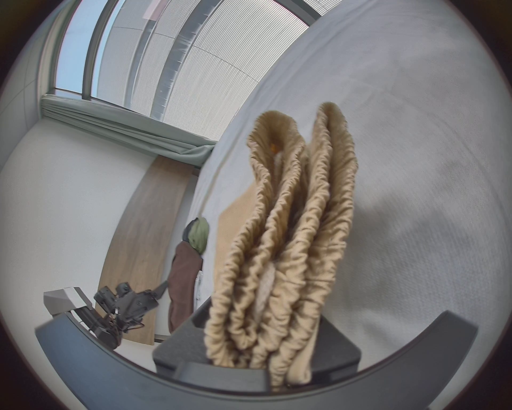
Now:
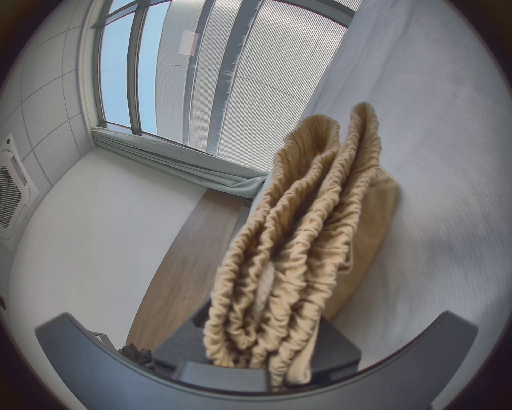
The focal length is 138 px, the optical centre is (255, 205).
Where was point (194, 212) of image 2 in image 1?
[145, 179]
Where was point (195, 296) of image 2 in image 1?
[153, 258]
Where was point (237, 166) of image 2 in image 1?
[187, 133]
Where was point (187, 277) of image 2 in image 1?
[143, 240]
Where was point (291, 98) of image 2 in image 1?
[245, 77]
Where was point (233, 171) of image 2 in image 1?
[183, 138]
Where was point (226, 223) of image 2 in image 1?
[176, 188]
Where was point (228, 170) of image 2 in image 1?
[179, 138]
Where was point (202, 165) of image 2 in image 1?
[153, 132]
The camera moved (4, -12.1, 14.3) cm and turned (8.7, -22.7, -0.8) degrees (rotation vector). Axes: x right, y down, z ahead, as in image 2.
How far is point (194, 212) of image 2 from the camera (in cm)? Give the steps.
Same point in image 1: (145, 179)
Lens distortion: too large to triangulate
Estimated depth ≈ 113.2 cm
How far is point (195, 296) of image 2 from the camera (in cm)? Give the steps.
Same point in image 1: (153, 258)
Lens distortion: too large to triangulate
Estimated depth ≈ 74.6 cm
